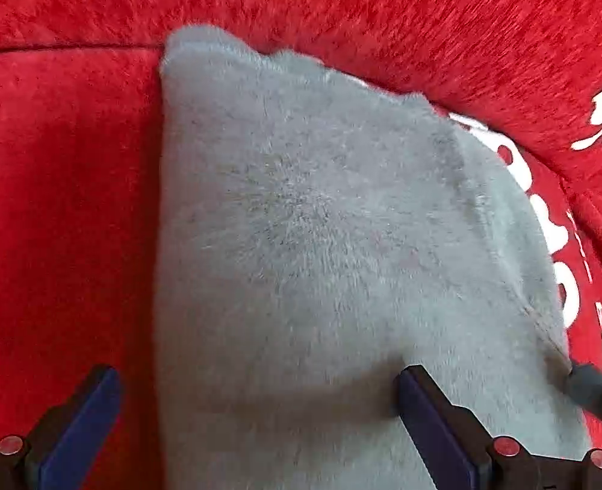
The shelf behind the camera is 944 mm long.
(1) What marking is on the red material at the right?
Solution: It has white, curvy shapes that look like part of some lettering.
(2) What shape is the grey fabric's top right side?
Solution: A sloping, rounded curve
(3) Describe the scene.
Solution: A piece of soft grey fabric lies on top of a plush red surface. Part of some white lettering or design shows on the red material at the right. Dark gripper parts are visible along the bottom and right edges.
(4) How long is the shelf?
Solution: 944 mm
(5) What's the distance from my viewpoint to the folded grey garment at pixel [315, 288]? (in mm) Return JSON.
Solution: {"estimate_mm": 118}
